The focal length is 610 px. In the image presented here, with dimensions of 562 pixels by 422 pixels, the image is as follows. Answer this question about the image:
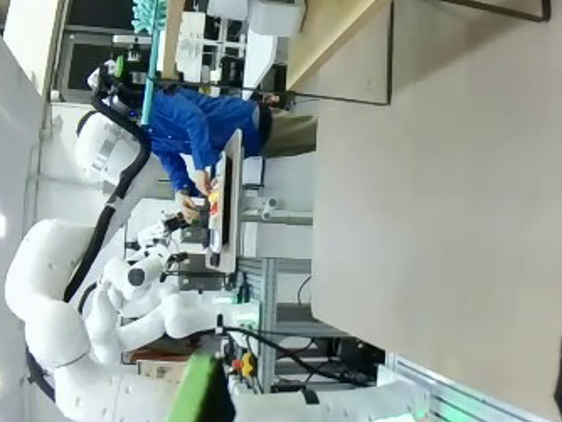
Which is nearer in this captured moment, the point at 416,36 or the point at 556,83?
the point at 556,83

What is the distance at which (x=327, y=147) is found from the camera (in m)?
1.208

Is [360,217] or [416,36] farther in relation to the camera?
[360,217]

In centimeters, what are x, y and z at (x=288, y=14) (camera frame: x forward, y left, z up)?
(75.4, -0.6, 25.4)

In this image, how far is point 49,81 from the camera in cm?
516.3

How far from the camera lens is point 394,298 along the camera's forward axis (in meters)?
0.841

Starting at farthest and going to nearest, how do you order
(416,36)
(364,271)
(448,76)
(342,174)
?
(342,174)
(364,271)
(416,36)
(448,76)

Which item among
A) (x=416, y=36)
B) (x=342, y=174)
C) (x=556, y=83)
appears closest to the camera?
(x=556, y=83)

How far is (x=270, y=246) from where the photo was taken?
3225mm

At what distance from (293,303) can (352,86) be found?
1.803 m

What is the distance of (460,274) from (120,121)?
28.92 inches

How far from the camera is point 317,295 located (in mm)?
1228

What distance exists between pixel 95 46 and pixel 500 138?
5.177 meters

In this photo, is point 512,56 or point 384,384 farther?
point 384,384

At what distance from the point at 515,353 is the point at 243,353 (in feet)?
6.617

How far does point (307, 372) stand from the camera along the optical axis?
2.727 metres

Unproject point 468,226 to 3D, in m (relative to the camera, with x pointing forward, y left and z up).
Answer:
(0.646, -0.207, -0.018)

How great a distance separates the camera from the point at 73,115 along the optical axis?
17.352ft

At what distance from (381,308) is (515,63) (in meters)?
0.451

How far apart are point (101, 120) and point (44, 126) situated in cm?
455.2

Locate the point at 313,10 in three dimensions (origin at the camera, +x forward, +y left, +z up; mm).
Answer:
(711, -36, 245)

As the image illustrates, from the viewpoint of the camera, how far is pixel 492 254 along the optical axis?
593mm

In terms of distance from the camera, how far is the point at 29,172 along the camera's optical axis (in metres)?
5.221
